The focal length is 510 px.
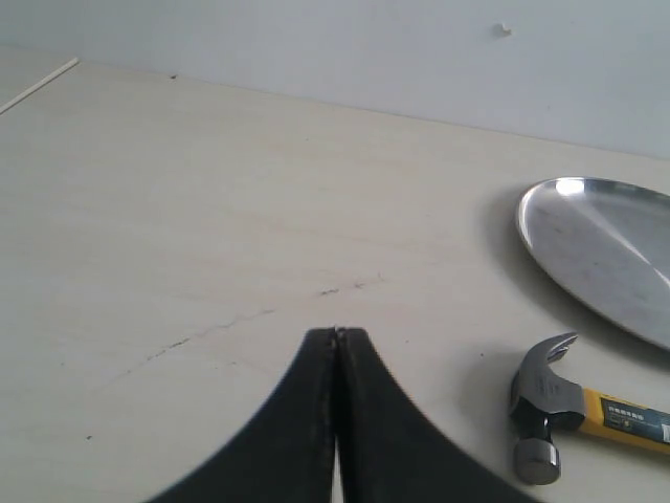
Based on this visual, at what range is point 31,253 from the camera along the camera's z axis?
37.8cm

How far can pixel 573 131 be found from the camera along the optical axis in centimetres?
66.5

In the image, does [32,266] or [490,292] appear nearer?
[32,266]

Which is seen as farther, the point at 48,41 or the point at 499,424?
the point at 48,41

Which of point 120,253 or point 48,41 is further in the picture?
point 48,41

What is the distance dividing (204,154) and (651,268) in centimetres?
43.4

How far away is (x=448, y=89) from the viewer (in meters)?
0.648

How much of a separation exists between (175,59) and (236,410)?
0.508m

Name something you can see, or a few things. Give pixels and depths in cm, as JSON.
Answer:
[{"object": "tabletop", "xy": [231, 326], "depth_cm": 34.6}]

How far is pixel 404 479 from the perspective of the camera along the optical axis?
0.205 ft

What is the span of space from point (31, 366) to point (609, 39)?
641 mm

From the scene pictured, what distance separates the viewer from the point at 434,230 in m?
0.470

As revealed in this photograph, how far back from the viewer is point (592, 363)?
0.362 m

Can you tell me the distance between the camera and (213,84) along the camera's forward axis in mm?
674

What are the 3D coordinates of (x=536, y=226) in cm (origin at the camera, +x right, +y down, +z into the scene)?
(19.1, -0.1, 48.7)

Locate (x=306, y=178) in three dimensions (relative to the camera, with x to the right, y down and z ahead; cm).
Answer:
(-2.7, -5.0, 51.3)

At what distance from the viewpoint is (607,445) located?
310mm

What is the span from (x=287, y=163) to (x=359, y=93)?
187mm
